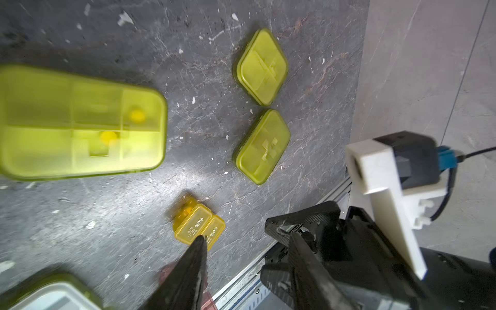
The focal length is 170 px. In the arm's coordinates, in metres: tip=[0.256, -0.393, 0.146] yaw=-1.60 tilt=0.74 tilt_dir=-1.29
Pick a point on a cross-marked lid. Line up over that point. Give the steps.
Cross-marked lid: at (262, 149)
Going straight down, the gripper lands at: (170, 173)
Error right in the picture ≈ 0.119 m
Error up in the picture ≈ 0.009 m
Picture right, in the arm's axes = (cos(yaw), sin(yaw)) = (cos(-1.60), sin(-1.60)) = (-0.029, -1.000)
Picture up, in the arm's axes = (-sin(yaw), cos(yaw)) = (1.000, -0.029)
Move = error right × picture right + error up × picture up = 0.119 × (-0.029, -1.000) + 0.009 × (1.000, -0.029) = (0.006, -0.119) m
Target = tip + move = (0.256, -0.393) + (0.006, -0.119) = (0.262, -0.512) m
Distance to move = √(0.006² + (-0.119)²) = 0.119 m
Lined up before moving (within 0.02 m)? 0.119 ≥ 0.02, so no
